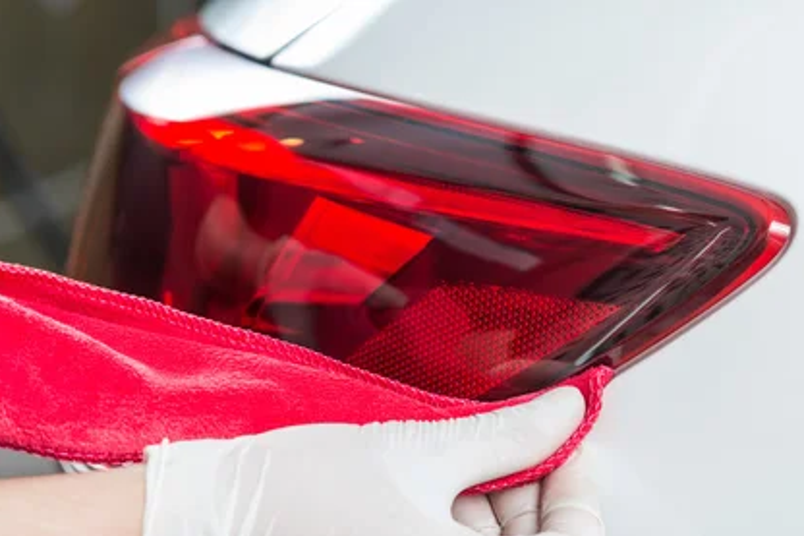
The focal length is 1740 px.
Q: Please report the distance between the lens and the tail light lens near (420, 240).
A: Depth: 585 millimeters.
